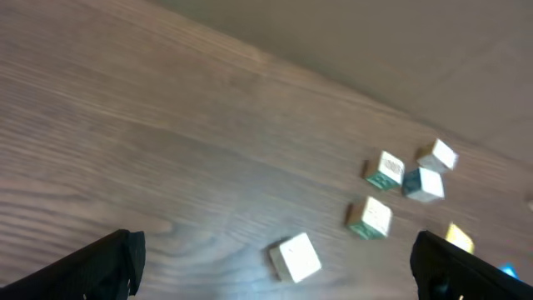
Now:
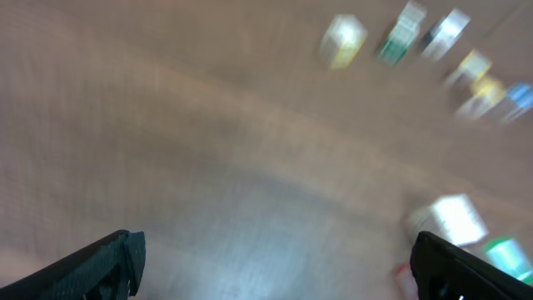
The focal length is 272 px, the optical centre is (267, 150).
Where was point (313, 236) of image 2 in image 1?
out of view
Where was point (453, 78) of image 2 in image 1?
hidden
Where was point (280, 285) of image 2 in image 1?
out of view
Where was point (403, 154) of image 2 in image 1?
out of view
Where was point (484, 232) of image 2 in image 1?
out of view
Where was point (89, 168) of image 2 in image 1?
out of view
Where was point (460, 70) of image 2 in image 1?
hidden
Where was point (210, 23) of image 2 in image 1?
hidden
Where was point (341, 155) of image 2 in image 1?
out of view
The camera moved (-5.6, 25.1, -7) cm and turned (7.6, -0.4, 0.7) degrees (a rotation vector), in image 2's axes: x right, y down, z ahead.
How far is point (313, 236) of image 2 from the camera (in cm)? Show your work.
In image 1: out of view, so can't triangulate
Depth by eye ≈ 17.8 cm
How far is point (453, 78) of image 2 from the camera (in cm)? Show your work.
In image 1: hidden, so can't triangulate
Depth by eye ≈ 35.6 cm
